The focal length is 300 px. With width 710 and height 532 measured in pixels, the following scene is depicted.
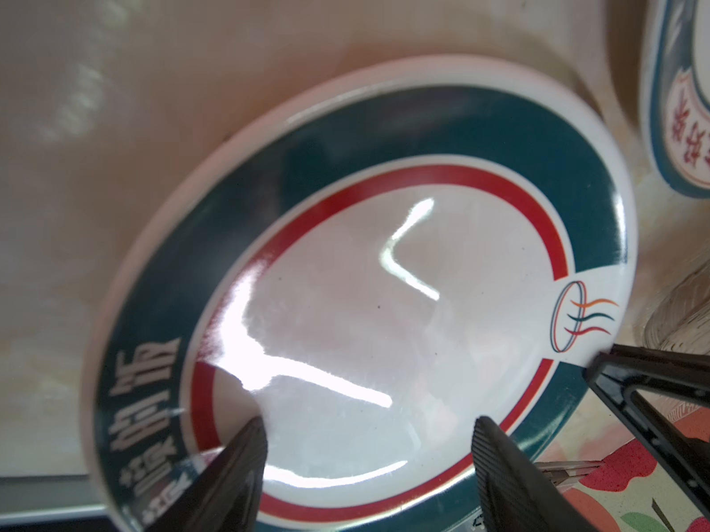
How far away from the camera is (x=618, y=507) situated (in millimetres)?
568

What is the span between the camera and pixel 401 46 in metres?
0.063

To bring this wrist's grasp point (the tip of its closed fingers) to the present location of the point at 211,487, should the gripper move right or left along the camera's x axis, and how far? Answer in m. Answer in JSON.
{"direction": "left", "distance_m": 0.036}

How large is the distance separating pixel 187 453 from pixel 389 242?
80 mm

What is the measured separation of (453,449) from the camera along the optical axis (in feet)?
0.476

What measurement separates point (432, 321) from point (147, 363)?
3.30 inches

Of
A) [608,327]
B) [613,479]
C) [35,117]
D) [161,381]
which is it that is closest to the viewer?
[35,117]

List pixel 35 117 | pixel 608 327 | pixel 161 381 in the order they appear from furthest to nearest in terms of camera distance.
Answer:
pixel 608 327
pixel 161 381
pixel 35 117

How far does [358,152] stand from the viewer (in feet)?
0.221

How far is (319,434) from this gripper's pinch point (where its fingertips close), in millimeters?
25

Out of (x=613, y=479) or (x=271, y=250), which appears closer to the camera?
(x=271, y=250)

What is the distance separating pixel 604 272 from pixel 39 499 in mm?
236

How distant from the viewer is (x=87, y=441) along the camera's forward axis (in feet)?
0.238

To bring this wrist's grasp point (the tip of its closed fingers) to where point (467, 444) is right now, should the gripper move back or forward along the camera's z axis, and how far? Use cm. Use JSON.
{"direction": "forward", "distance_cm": 5.2}

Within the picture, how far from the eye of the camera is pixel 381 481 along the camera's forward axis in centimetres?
13.4

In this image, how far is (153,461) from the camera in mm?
83

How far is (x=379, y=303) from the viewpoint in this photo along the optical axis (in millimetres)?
95

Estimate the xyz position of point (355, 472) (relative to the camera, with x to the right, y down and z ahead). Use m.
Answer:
(0.001, 0.081, 0.127)

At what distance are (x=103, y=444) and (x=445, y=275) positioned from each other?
99mm

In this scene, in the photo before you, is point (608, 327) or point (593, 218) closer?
point (593, 218)

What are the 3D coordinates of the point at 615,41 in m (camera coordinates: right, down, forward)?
(0.071, -0.057, 0.076)

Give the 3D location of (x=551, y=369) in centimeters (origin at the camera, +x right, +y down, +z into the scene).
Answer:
(9.2, 4.5, 13.4)

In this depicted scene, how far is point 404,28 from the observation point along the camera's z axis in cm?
6.2

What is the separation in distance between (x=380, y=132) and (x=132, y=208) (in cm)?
5.7

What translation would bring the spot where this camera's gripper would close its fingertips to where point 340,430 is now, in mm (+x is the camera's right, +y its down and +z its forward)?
(-10, 9, 19)

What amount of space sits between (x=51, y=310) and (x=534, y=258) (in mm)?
143

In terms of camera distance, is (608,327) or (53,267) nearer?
(53,267)
